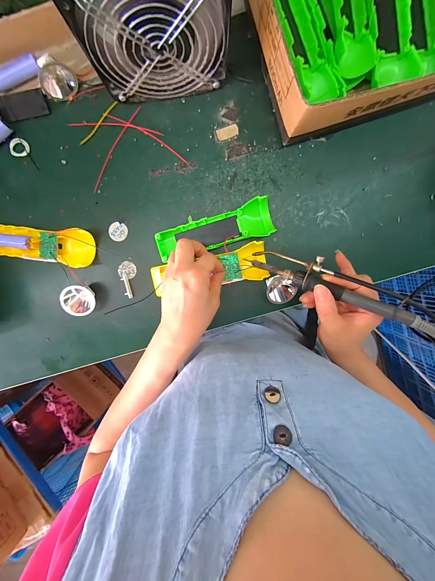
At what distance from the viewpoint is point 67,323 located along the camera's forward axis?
0.353m

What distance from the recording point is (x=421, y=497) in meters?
0.159

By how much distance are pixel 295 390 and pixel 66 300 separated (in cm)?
31.3

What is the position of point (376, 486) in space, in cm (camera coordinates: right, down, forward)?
(11.2, 13.8, 16.4)

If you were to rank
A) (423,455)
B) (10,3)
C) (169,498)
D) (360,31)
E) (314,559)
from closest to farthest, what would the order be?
(314,559), (169,498), (423,455), (360,31), (10,3)

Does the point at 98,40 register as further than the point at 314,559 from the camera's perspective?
Yes

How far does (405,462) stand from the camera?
0.174 meters

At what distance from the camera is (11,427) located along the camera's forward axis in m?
0.872

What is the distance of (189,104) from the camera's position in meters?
0.319

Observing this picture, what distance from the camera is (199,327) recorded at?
0.834 feet

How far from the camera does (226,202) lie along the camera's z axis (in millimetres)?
336

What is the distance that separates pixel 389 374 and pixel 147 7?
53.19 inches

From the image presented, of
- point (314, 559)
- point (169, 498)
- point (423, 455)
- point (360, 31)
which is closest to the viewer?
point (314, 559)

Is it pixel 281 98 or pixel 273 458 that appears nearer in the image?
pixel 273 458

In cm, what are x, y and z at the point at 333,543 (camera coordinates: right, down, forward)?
(6.8, 14.8, 13.6)

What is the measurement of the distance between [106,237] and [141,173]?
103mm

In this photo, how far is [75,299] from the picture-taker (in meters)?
0.331

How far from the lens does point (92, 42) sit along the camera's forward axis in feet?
0.739

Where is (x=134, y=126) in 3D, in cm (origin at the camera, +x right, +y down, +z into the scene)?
(-11.5, -22.6, 32.3)

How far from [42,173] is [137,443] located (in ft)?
1.214

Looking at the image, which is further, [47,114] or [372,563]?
[47,114]

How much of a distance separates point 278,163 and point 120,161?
22.2cm

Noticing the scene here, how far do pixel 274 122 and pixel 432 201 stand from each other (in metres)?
0.253
